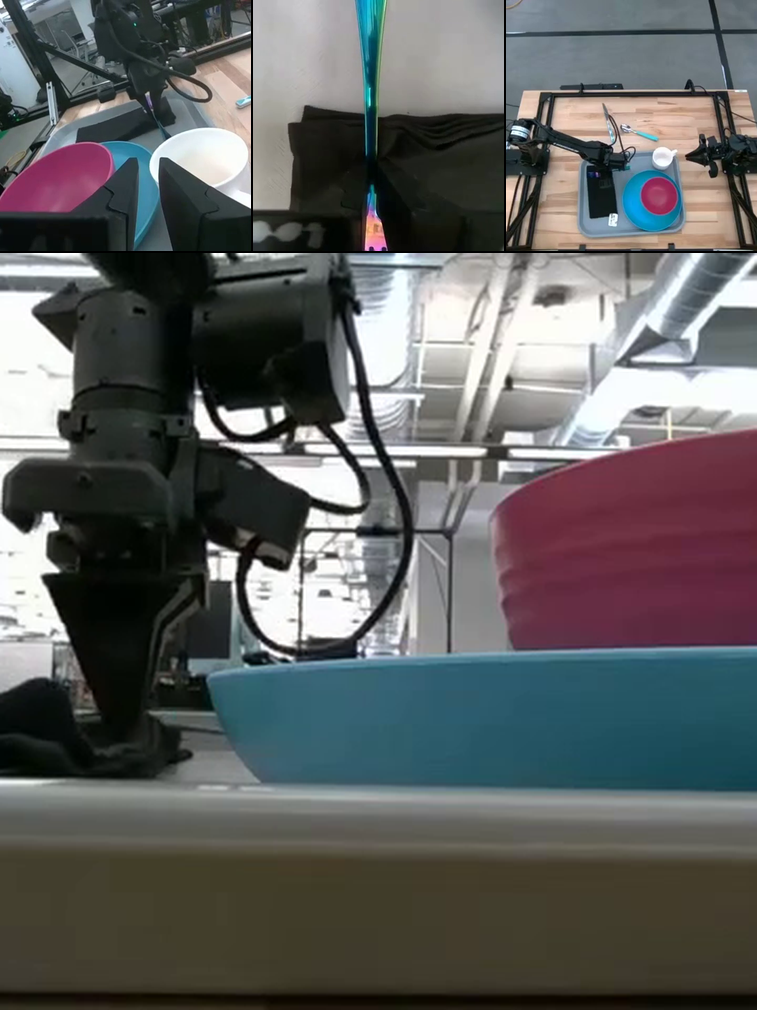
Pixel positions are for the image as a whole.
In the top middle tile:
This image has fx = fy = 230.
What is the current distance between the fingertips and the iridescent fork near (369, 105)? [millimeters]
32 mm
